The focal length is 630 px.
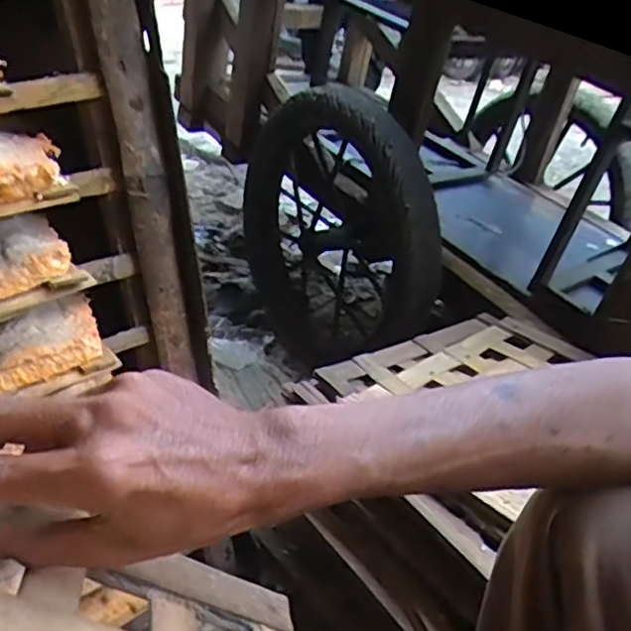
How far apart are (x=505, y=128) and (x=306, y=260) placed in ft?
2.82

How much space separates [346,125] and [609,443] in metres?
0.86

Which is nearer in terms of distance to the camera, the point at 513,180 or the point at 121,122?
the point at 121,122

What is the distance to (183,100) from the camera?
1.59 meters

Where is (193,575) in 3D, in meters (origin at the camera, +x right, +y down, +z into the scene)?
(-0.073, 0.156, 0.375)

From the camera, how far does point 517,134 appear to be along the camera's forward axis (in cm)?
182.0

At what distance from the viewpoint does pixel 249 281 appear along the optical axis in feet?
4.97

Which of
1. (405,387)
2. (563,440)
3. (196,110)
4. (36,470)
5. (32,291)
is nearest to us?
(36,470)

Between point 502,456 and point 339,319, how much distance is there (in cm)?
103.8

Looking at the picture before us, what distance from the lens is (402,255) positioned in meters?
1.10

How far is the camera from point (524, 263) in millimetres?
1204

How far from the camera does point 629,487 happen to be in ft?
1.09

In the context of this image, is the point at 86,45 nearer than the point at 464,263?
Yes

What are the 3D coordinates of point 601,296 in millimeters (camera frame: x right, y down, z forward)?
(468, -32, 1027)

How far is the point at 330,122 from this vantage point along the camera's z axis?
1130 millimetres

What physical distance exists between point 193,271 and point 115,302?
0.12m

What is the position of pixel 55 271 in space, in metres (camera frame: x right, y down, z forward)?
(-0.205, -0.035, 0.494)

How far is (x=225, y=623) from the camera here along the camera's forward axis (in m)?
0.37

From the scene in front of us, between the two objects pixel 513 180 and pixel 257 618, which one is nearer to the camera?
pixel 257 618

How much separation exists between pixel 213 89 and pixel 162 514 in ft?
4.62

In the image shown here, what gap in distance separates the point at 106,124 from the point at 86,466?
1.173 ft

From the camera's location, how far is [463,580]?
1.857 ft

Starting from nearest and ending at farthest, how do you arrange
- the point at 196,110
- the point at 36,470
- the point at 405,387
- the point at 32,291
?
the point at 36,470 < the point at 32,291 < the point at 405,387 < the point at 196,110
